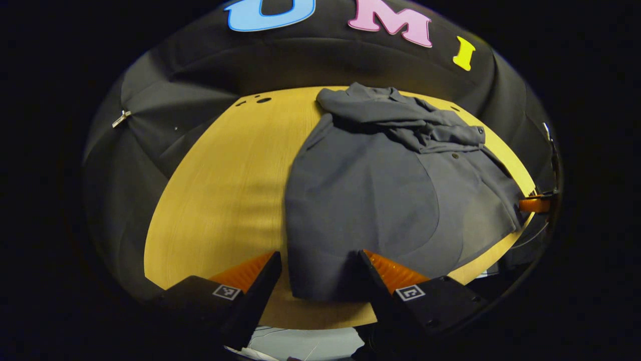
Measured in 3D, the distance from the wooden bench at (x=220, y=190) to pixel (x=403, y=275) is 24.5 centimeters.
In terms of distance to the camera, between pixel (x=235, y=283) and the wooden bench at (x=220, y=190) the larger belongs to the wooden bench at (x=220, y=190).
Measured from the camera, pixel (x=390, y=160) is 22.9 centimeters away.
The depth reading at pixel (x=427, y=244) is 13.7 centimeters.
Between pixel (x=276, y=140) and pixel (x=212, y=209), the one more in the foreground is pixel (x=212, y=209).
